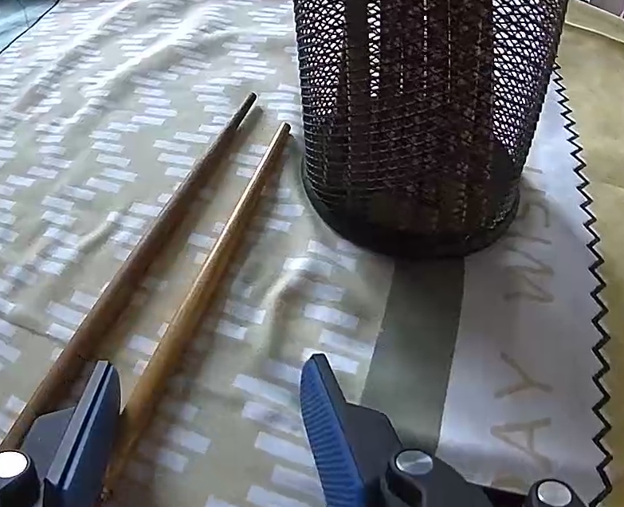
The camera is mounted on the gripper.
Give the depth of the surface at <429, 176> relative to the camera. Use centimeters. Leave out the unit. 13.3
Work out how far the surface at <232, 306> is from the camera's viewpoint. Use centimeters. Leave out the unit. 14.6
what depth is the surface at <430, 214> at
Use centimeters. Leave out the unit. 14.4
Determine whether the surface at <500, 55> is positioned at a distance of less than 20 cm from the camera. Answer yes or no. yes
Depth to the surface at <481, 132>, please. Use centimeters. Leave out the unit. 12.1
Measure how far the surface at <197, 359> and the surface at <429, 176> are from each other. Use centimeters. Leave out the unit. 8.4
So how far away from us is the surface at <236, 292> in this picture, in centimeters? Leave out the unit. 14.9
Distance of the surface at <197, 359> from the lens, in centimeters? Leave out the unit. 13.5
